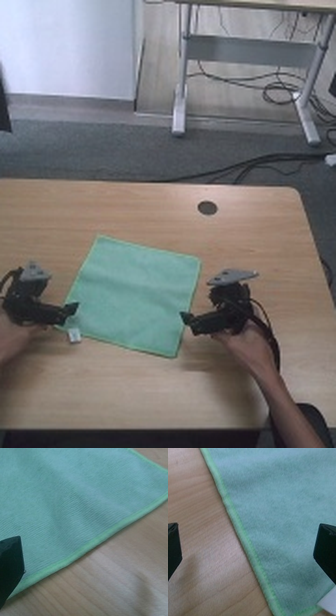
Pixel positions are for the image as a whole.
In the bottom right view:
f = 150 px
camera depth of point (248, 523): 13.5 cm
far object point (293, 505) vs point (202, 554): Point (293, 505)
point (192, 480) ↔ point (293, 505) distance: 10.4 cm
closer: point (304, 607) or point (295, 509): Point (304, 607)
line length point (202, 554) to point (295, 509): 9.4 cm
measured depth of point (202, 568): 11.2 cm
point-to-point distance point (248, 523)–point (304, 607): 7.8 cm
